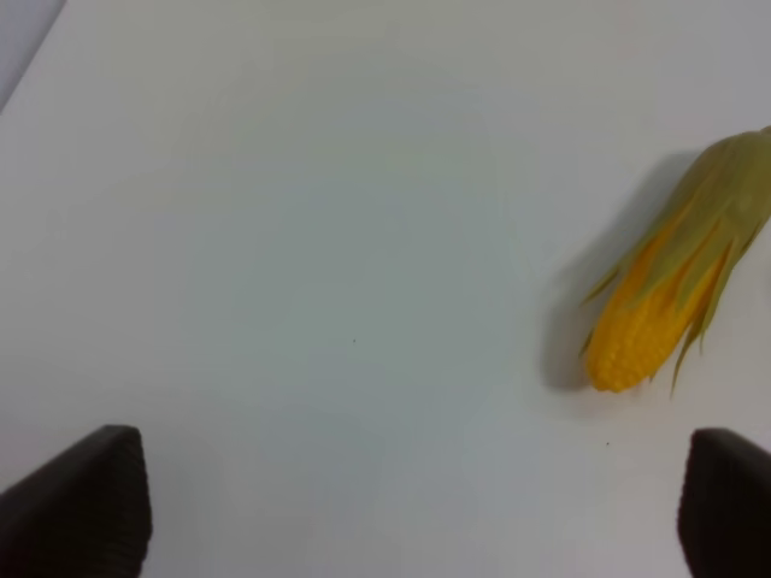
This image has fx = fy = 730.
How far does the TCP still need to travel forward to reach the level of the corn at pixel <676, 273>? It's 23.1cm.
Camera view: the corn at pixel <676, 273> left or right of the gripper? I'd say right.
